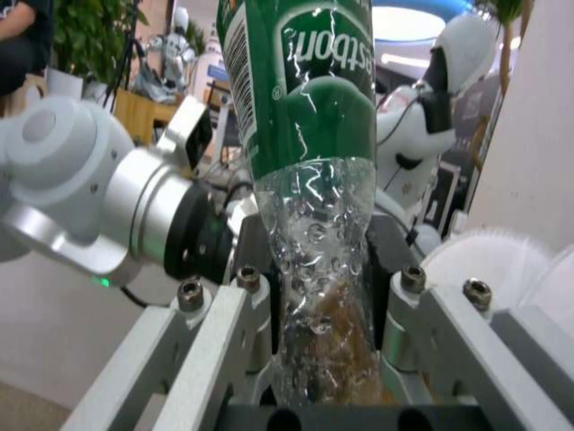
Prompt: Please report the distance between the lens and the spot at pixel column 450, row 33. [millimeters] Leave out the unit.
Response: 923

